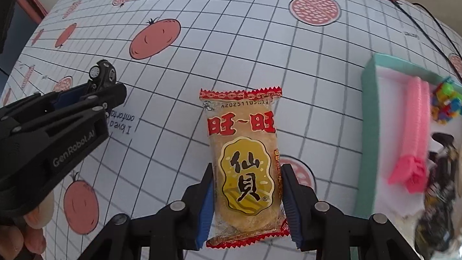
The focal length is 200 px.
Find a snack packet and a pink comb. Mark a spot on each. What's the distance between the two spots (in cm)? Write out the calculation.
Snack packet: pixel (249, 214), depth ≈ 9.7 cm
Pink comb: pixel (410, 171), depth ≈ 11.0 cm
Offset across the image ≈ 12.3 cm
Depth offset = 11.0 - 9.7 = 1.3 cm
Distance = √(offset across the image² + depth offset²) = √(12.3² + 1.3²) = 12.4 cm
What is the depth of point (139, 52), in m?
0.206
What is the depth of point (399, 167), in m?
0.123
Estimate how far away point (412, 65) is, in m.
0.138
